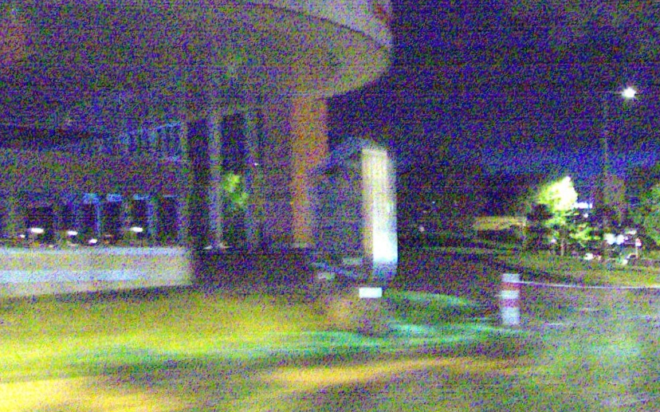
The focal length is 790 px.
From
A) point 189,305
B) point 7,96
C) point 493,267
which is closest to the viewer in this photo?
point 189,305

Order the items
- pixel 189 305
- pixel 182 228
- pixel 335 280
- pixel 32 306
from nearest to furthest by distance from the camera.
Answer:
pixel 32 306
pixel 189 305
pixel 335 280
pixel 182 228

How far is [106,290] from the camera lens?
600 inches

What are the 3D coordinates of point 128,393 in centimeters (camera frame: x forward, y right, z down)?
(717, -185, 166)

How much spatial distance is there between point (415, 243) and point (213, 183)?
2152 cm

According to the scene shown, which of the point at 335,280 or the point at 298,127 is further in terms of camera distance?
the point at 298,127

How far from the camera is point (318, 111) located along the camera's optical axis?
179ft

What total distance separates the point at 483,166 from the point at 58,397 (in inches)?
2735

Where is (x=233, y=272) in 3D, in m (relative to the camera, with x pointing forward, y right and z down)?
(26.68, -3.26, 2.18)

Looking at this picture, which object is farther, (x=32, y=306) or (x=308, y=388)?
(x=32, y=306)

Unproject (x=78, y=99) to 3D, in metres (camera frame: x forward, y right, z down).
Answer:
(54.26, -17.04, -6.89)

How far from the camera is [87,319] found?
11.5 m

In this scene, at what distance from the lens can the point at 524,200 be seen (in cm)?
7425

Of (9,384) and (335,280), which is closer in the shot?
(9,384)

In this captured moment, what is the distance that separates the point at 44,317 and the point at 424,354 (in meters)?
5.56

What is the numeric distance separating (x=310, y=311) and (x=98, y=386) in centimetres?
694

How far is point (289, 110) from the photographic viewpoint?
53088 mm

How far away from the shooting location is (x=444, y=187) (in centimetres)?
7480

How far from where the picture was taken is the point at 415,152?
75.2m

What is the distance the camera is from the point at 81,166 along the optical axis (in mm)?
57585

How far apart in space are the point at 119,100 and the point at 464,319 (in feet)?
147

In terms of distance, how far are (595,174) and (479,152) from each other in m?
30.9

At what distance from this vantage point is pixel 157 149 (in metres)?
74.2
